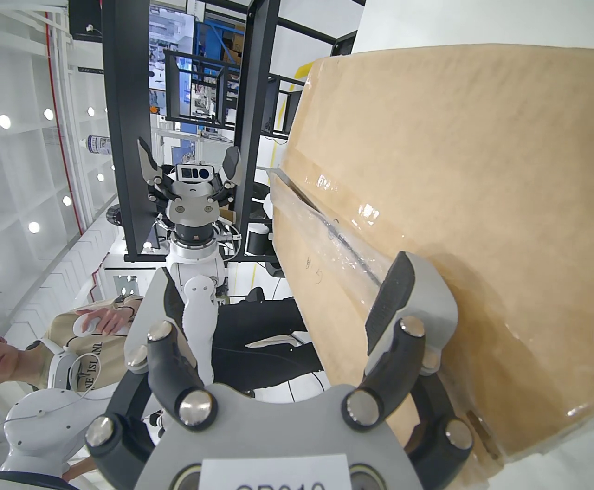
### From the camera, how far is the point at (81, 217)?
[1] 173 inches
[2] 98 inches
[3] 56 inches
[1]

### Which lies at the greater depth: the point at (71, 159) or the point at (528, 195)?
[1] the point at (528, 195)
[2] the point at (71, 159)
[2]

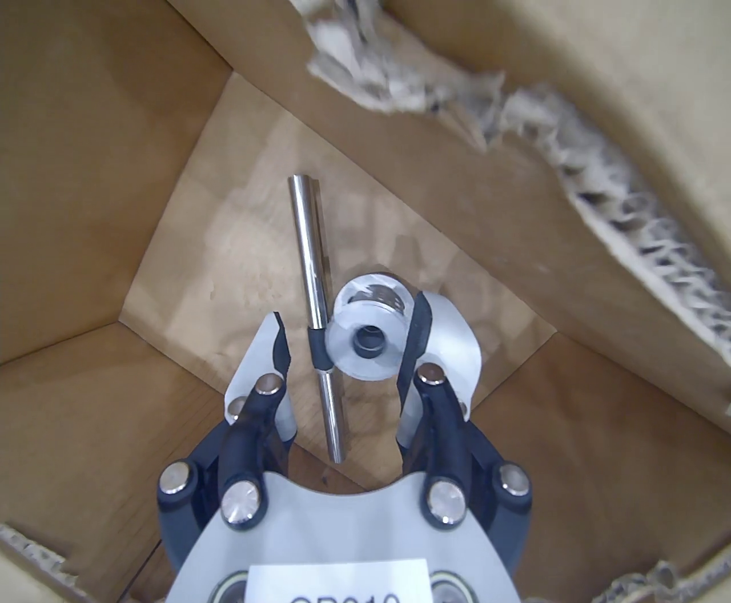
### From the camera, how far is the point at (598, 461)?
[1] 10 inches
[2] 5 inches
[2]

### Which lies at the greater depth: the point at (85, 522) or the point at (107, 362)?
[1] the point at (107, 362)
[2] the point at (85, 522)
[1]

